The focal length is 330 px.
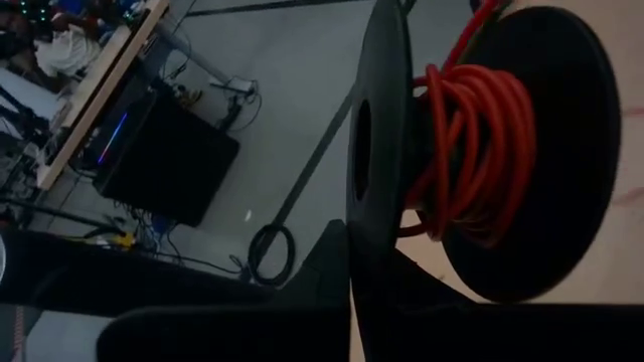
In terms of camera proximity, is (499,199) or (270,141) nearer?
(499,199)

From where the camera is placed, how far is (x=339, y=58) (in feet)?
6.035

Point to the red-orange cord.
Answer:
(465, 151)

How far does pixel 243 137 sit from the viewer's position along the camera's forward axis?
2.126m

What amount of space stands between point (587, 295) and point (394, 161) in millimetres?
253

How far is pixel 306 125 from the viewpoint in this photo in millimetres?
1789

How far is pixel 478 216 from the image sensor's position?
0.287 ft

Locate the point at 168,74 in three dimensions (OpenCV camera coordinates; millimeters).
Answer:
(-1144, -801, 2378)

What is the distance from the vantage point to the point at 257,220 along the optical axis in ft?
5.619

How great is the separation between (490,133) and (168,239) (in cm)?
235.2

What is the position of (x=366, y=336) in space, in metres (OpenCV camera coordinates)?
(0.011, 0.038, 0.081)

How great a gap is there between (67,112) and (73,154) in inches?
14.14

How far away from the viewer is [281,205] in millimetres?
1646

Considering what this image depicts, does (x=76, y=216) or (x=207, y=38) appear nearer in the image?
(x=76, y=216)

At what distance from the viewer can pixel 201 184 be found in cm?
193.8

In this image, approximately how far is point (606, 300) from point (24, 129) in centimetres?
269.9

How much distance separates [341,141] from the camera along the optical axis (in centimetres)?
157.4

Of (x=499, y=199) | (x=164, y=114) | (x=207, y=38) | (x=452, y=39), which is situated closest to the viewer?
(x=499, y=199)
